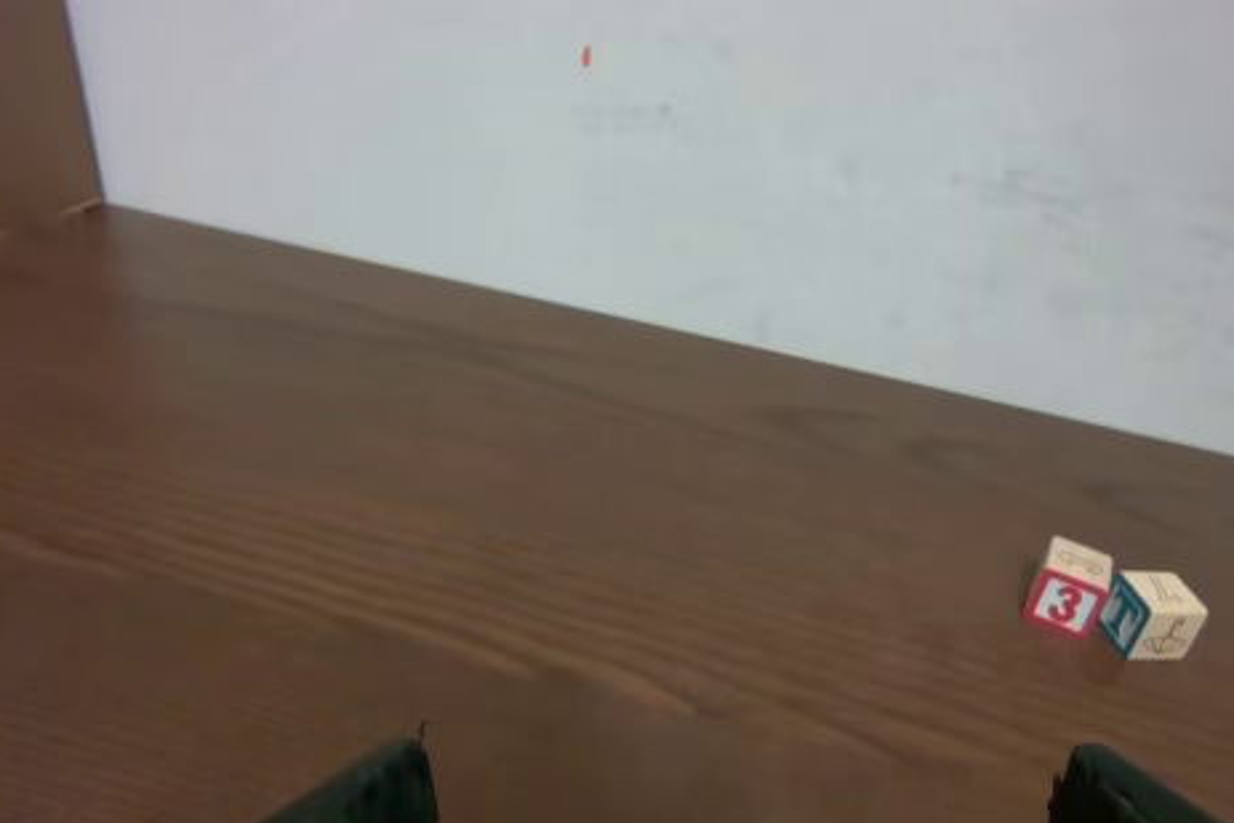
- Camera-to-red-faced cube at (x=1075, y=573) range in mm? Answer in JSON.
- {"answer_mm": 391}
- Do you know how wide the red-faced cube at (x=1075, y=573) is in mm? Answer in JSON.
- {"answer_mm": 30}
